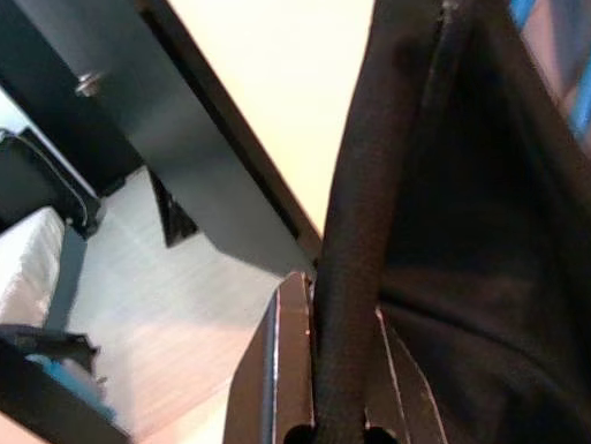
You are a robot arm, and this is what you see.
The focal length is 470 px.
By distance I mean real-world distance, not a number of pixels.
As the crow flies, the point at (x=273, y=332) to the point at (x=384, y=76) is 5.1 centimetres.
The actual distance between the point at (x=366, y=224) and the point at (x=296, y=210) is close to 103.7 centimetres.
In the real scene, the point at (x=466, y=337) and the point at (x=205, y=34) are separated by 92.1 centimetres, point to point.
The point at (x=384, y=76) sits 8.8 centimetres from the camera.
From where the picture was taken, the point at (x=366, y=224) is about 7.8 centimetres away.
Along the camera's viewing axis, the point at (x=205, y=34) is 91.0 centimetres out.
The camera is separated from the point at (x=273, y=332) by 7.7 centimetres.
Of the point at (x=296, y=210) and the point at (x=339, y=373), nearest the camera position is the point at (x=339, y=373).
